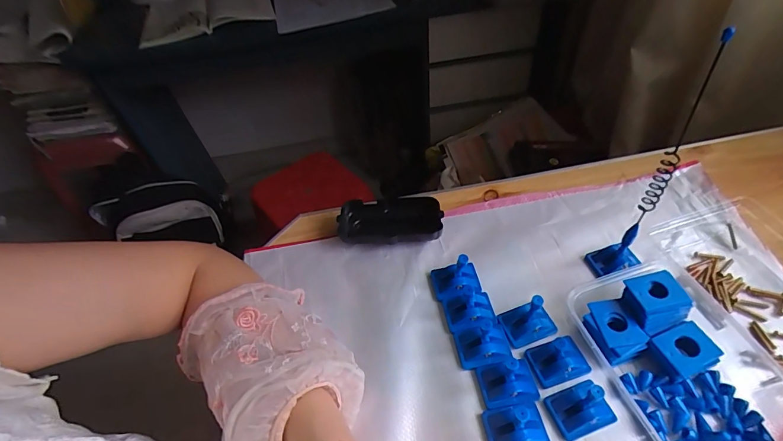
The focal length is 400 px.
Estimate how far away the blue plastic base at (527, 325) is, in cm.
35.3
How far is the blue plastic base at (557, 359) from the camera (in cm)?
33.8
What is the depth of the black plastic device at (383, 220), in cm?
44.2
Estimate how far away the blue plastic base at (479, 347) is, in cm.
35.3
